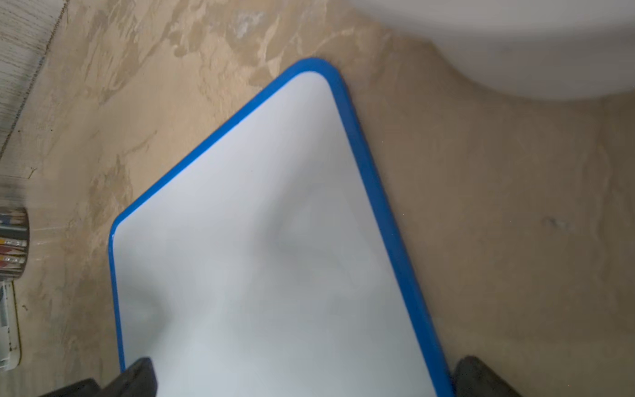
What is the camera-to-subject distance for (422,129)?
0.114 meters

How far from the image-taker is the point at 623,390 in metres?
0.081

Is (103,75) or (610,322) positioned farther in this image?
(103,75)

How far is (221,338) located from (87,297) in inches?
6.94

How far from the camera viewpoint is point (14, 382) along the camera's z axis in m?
0.353

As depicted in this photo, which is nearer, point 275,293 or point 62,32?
point 275,293

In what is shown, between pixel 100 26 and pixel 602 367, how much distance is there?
392mm

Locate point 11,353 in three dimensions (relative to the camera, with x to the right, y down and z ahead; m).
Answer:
(-0.355, 0.168, 0.340)

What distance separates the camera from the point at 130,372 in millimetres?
83

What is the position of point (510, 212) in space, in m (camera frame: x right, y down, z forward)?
(0.060, 0.004, 0.098)

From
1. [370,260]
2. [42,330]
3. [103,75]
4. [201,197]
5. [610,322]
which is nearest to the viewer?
[610,322]

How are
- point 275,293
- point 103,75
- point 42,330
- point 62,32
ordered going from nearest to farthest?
point 275,293 → point 103,75 → point 42,330 → point 62,32

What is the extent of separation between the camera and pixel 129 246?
8.79 inches

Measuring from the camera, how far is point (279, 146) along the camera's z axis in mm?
151

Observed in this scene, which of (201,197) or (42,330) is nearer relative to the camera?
(201,197)

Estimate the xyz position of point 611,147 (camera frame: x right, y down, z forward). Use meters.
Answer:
(0.080, -0.013, 0.087)

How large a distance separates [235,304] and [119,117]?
18.6 centimetres

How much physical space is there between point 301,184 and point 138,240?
0.478 ft

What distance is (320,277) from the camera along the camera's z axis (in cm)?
13.2

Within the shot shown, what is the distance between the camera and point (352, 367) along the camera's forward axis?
12.1cm

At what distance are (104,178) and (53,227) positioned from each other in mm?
126

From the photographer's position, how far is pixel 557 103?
3.69 inches

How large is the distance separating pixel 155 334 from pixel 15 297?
0.332 meters
